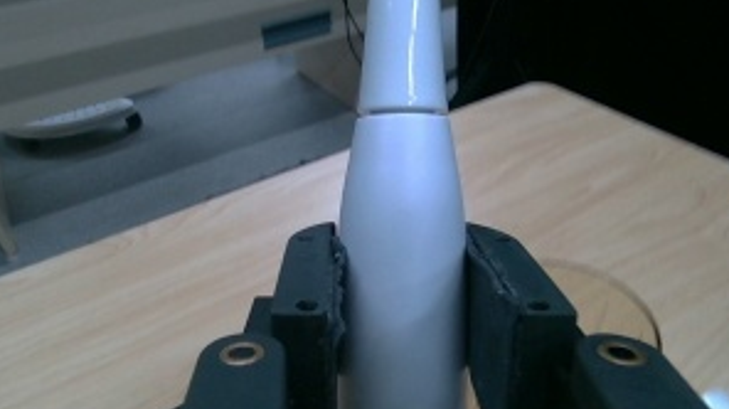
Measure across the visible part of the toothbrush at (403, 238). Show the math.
Physical size ≈ 2.2 cm
Endpoints: (341, 238), (464, 238)
Size in pixels = 464 - 341 = 123 px
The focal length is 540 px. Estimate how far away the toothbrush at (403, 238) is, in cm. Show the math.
Depth = focal length · physical size / size in pixels = 540 · 2.2 / 123 = 9.7 cm
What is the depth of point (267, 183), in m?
0.497
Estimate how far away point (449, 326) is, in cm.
9.6
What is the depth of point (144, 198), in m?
1.466
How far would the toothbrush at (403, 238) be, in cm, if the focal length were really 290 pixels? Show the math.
Depth = focal length · physical size / size in pixels = 290 · 2.2 / 123 = 5.2 cm
